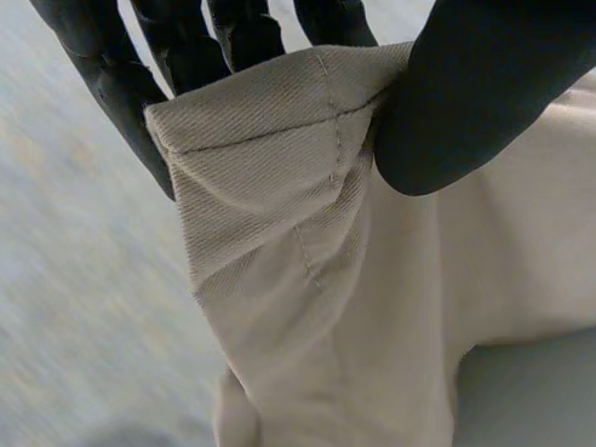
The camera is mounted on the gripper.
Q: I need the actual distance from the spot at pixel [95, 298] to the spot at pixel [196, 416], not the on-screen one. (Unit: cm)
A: It comes to 20.5 centimeters.
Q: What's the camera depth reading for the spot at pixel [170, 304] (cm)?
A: I'd estimate 62.5 centimeters.
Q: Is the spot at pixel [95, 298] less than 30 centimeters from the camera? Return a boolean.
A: False
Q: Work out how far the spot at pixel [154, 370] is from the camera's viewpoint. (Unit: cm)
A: Somewhere near 62.6 centimeters.
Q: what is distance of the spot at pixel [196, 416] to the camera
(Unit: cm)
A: Approximately 64.2 centimeters.
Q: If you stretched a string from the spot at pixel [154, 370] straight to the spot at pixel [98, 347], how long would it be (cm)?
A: 7.6 centimeters
